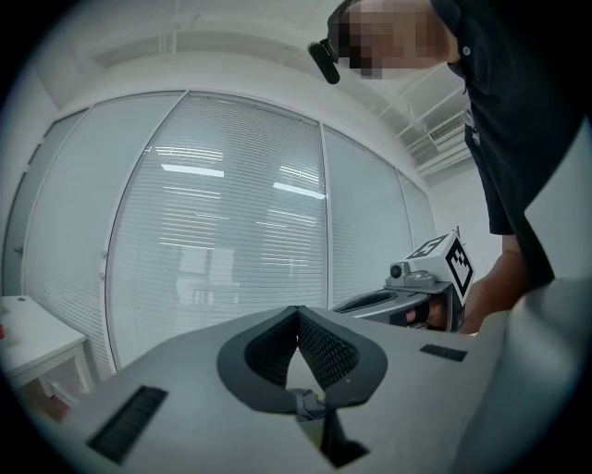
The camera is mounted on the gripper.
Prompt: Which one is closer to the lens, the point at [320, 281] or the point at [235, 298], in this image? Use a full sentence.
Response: Of the point at [320, 281] and the point at [235, 298], the one in front from the camera's view is the point at [235, 298].

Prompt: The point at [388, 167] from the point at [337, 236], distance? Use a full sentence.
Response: A string stretched from the point at [388, 167] to the point at [337, 236] would measure 120.9 cm.

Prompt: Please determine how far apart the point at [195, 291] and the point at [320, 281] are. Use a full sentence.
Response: The direct distance between the point at [195, 291] and the point at [320, 281] works out to 58.9 cm.

